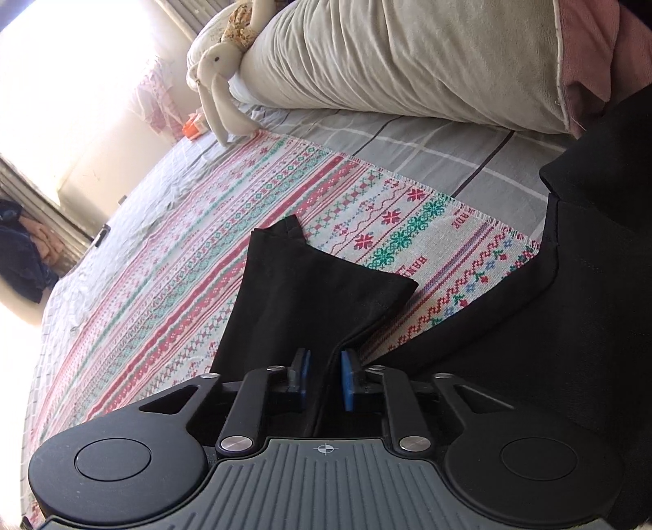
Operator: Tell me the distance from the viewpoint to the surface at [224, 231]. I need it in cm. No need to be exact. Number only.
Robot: 35
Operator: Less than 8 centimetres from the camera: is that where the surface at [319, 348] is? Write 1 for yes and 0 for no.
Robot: 0
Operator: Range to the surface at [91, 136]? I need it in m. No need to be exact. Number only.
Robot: 1.61
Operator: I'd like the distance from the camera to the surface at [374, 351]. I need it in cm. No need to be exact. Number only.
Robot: 16
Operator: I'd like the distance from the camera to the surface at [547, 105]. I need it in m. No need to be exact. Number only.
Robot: 0.12
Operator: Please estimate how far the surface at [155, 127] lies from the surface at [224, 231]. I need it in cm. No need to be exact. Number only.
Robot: 214
